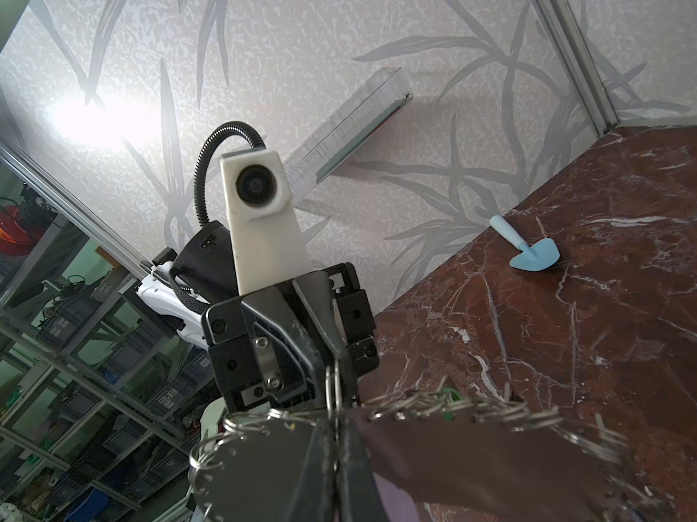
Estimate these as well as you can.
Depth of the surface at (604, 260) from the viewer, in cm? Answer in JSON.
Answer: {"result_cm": 43.8}
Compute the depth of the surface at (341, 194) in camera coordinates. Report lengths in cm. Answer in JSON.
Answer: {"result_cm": 71.5}
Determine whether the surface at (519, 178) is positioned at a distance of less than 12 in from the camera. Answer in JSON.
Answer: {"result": false}
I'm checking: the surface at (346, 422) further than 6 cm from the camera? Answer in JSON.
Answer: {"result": true}
